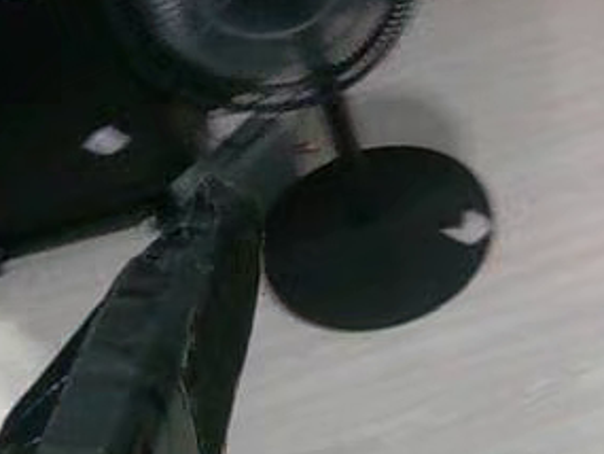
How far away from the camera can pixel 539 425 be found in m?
0.928

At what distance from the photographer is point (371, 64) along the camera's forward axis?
91.2 cm

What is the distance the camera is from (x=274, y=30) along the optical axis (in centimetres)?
88.1

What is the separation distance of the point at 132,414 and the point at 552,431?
2.996 feet

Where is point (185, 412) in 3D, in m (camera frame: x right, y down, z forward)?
(-0.010, 0.016, 0.080)

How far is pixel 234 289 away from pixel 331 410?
37.26 inches

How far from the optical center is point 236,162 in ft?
3.926

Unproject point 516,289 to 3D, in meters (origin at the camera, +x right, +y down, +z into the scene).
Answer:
(0.263, 0.077, 1.057)

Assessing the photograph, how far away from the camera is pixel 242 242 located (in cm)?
10.1

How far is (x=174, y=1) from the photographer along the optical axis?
0.861 metres

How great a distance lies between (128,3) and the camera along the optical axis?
86.0 cm

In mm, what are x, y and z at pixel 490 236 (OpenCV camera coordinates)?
(248, 13, 1127)

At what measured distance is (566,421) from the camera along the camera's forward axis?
923 millimetres

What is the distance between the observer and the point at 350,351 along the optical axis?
1069 millimetres
